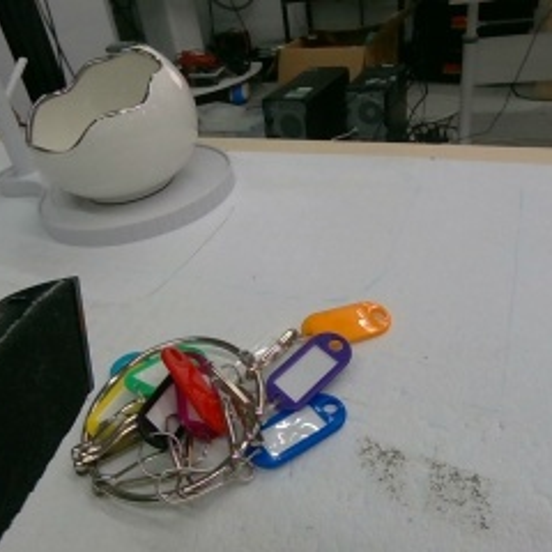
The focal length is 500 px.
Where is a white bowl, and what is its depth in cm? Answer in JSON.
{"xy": [111, 127], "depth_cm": 34.0}
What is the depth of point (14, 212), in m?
0.448
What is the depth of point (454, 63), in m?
2.648
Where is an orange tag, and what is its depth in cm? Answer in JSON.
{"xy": [357, 320], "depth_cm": 25.8}
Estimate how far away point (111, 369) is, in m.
0.258
